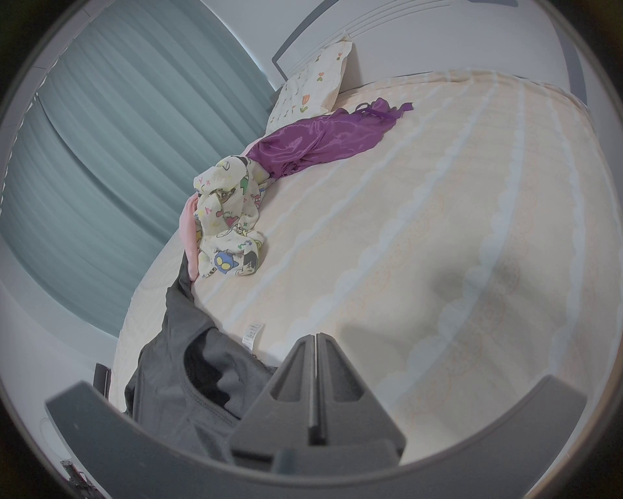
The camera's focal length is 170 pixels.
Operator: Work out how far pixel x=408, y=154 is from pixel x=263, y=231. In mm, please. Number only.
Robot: 235
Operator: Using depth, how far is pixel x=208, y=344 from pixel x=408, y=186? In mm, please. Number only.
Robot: 274
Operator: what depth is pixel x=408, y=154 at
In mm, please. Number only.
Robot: 183
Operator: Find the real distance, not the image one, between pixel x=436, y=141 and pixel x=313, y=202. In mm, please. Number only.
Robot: 192
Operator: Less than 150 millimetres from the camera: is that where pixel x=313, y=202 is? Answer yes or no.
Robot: no
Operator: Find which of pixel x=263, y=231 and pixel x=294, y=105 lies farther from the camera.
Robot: pixel x=294, y=105
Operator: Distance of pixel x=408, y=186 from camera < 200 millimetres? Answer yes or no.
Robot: yes
